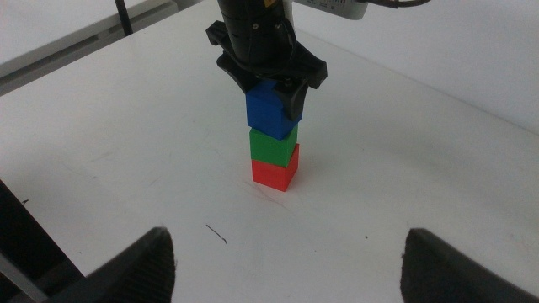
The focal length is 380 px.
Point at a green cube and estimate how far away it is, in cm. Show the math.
Pixel: (272, 151)
Opposite edges: (250, 148), (294, 146)
Apparent size = √((294 - 250)² + (148 - 146)²) = 44 px
Actual size ≈ 5.7 cm
Depth = focal length · actual size / apparent size = 380 · 5.7 / 44 = 49.2 cm
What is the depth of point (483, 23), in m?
0.58
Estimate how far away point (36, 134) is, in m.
0.60
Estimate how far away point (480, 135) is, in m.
0.60
